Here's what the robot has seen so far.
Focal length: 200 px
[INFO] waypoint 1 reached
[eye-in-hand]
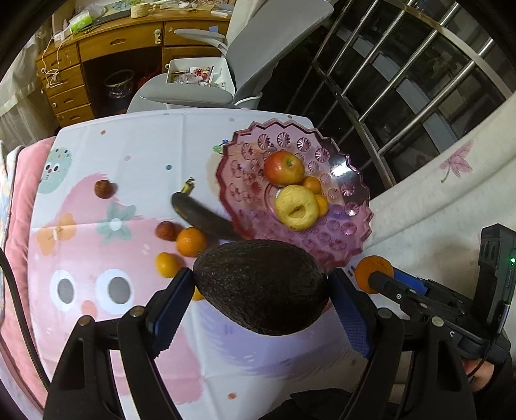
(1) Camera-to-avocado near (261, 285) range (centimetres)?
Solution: 9.1 cm
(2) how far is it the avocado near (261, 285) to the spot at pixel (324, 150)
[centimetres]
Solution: 35.6 cm
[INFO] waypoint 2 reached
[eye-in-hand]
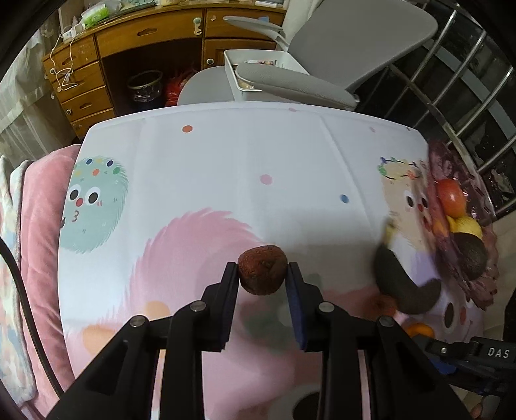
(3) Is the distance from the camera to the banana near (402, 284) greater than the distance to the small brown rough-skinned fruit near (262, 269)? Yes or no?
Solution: Yes
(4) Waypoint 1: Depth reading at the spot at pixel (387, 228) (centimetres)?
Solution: 29.7 cm
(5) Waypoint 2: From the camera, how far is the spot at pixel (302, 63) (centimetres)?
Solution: 55.0 cm
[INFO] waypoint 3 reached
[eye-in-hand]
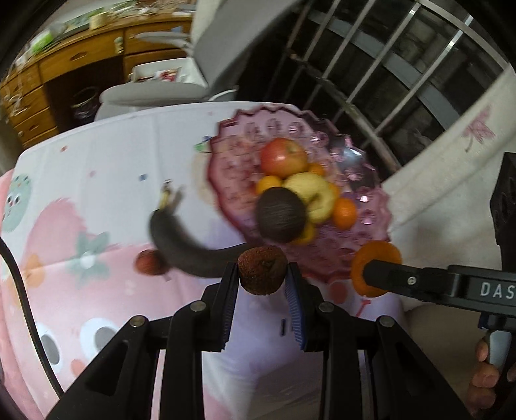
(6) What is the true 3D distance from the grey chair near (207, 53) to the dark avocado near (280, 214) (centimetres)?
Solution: 65.7 cm
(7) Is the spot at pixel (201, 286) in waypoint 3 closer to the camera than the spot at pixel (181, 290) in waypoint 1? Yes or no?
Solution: No
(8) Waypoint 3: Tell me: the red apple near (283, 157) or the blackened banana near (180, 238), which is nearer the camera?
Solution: The blackened banana
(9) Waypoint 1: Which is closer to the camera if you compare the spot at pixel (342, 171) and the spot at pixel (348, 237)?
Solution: The spot at pixel (348, 237)
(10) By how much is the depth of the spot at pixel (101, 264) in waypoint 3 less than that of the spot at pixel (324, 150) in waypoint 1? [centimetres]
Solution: 20.0 cm
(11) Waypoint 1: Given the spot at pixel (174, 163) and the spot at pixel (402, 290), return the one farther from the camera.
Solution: The spot at pixel (174, 163)
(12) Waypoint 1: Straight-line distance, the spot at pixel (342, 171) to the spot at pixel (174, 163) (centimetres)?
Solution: 32.1 cm
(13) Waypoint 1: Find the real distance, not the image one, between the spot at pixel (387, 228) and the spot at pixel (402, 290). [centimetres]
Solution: 19.4 cm
